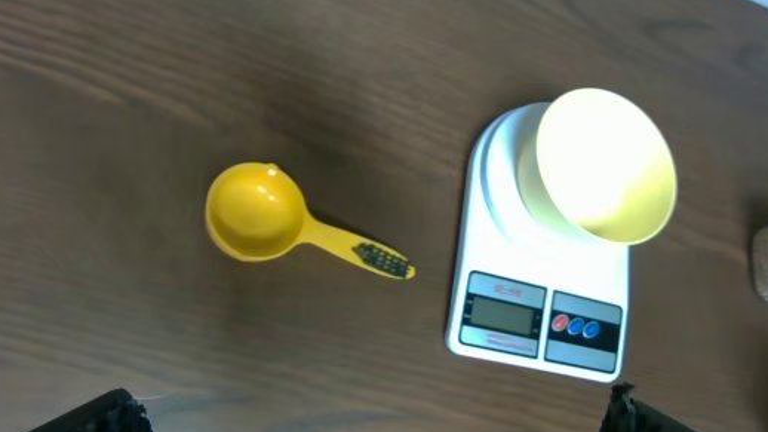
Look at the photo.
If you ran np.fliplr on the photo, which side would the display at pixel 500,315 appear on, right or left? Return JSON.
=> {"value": "left"}
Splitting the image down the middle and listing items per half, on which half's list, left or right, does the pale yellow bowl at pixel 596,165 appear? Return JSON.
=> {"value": "right"}
